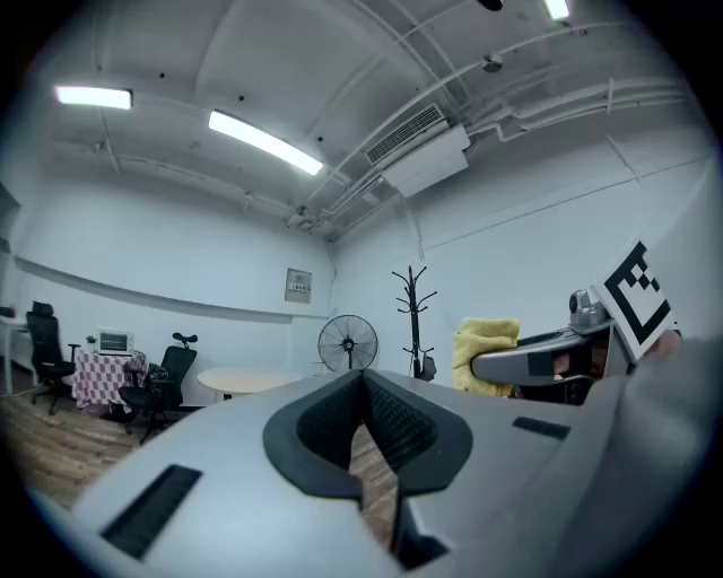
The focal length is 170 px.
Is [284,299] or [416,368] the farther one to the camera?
[284,299]

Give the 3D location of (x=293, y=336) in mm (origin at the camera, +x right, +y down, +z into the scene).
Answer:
(-1114, 872, 2672)

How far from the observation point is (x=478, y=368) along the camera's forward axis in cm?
12.6

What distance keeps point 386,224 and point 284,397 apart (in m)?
2.736

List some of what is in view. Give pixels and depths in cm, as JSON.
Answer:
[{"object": "cloth", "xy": [465, 348], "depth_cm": 13.9}]

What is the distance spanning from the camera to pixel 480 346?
13.2 centimetres

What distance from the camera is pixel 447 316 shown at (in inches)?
67.23

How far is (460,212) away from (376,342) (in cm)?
195.4

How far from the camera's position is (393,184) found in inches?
75.64

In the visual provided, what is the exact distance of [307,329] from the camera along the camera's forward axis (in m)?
2.870

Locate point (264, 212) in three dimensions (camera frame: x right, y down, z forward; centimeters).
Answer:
(-159.6, -120.6, 253.4)

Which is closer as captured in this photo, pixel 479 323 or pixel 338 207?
pixel 479 323

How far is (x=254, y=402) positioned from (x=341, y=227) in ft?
10.813

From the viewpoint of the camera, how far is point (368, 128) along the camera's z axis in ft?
5.274

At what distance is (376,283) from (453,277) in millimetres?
1096

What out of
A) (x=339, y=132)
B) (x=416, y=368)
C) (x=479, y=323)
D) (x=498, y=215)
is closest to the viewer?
(x=479, y=323)

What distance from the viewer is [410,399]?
0.230 ft

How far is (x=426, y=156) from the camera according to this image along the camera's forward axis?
151.2 centimetres
